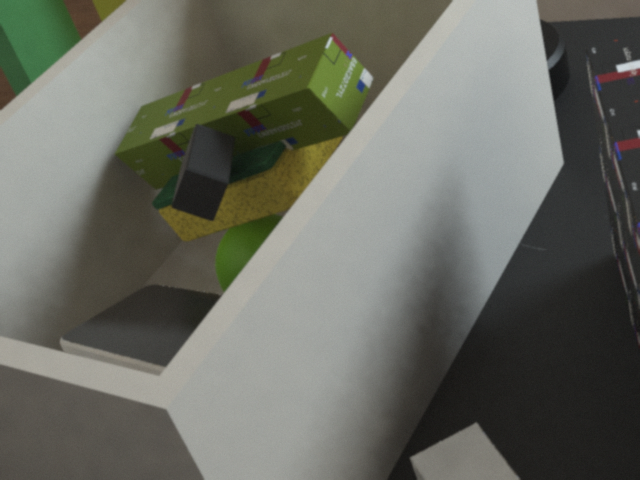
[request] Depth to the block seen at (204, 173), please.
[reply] About 58.0 centimetres.
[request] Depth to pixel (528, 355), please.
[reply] About 60.4 centimetres.
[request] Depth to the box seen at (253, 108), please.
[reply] About 60.8 centimetres.
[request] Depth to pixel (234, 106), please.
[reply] About 62.4 centimetres.
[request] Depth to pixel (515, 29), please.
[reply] About 63.5 centimetres.
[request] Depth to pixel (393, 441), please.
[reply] About 56.5 centimetres.
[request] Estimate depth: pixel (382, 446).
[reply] About 55.5 centimetres.
